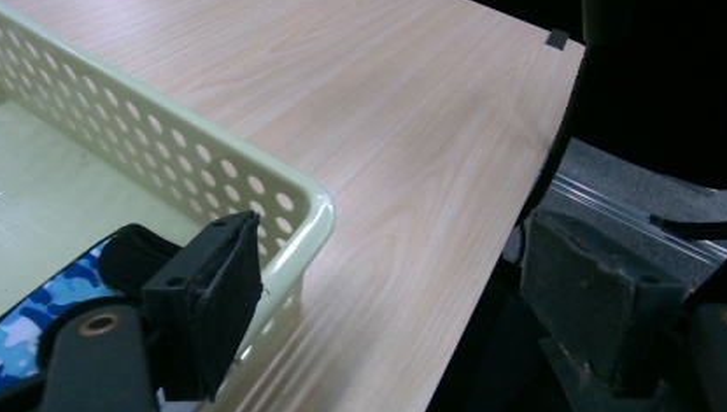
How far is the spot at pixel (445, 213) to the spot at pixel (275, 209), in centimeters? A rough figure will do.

13 centimeters

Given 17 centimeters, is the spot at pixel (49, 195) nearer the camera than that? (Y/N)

N

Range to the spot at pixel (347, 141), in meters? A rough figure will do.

0.29 meters

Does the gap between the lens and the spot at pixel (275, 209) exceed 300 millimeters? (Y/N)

N

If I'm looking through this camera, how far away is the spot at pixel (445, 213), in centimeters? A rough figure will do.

26 centimeters

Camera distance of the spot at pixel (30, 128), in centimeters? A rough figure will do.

25 centimeters

